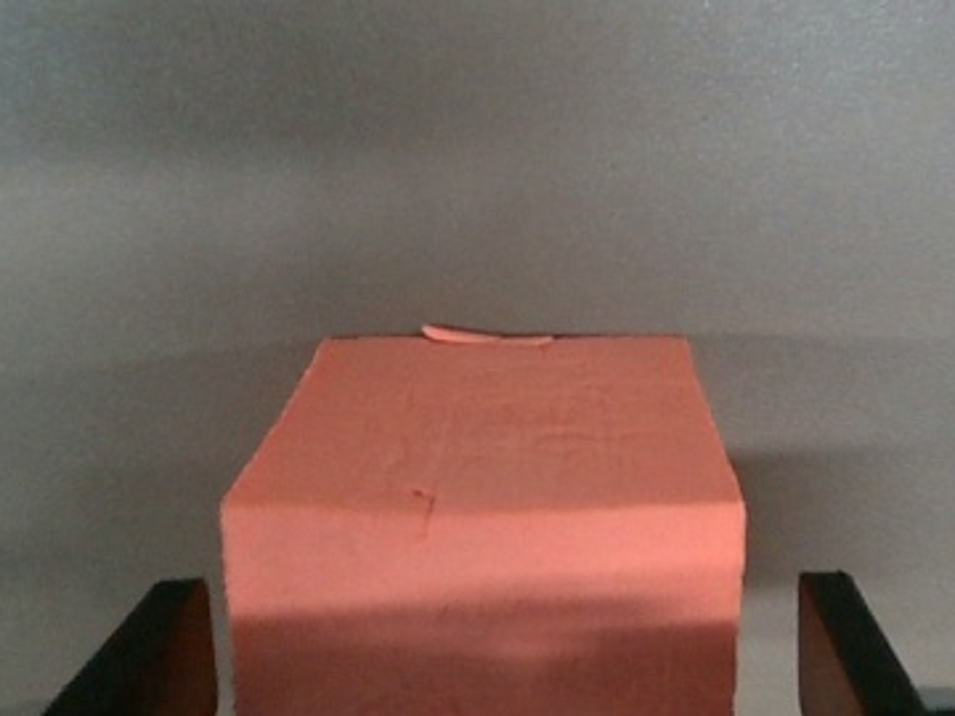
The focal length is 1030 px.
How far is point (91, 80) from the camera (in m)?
0.162
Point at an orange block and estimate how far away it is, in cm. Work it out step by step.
Pixel: (484, 537)
Opposite edges: (229, 603), (738, 603)
Size in pixels = 738 - 229 = 509 px
Real size: about 5.9 cm
Distance = focal length * real size / size in pixels = 1030 * 5.9 / 509 = 11.9 cm
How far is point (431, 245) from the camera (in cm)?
17.0
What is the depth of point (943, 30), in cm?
16.5
